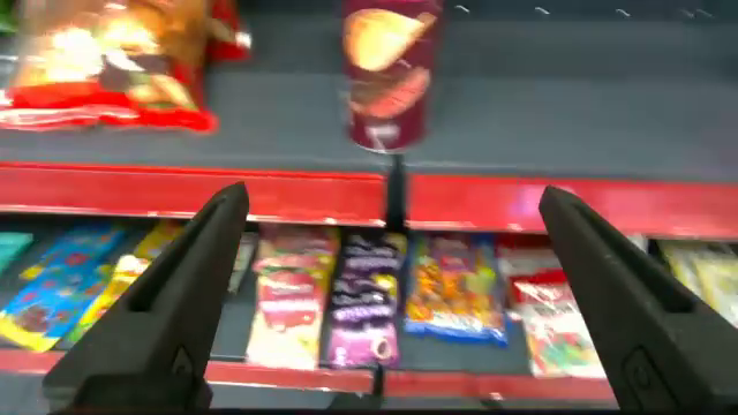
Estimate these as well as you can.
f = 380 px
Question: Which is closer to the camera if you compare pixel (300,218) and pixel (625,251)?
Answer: pixel (625,251)

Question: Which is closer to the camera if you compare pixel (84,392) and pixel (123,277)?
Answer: pixel (84,392)

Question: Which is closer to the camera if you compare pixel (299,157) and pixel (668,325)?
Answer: pixel (668,325)

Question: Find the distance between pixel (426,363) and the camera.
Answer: 598 millimetres

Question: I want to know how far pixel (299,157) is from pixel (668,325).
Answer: 250 millimetres

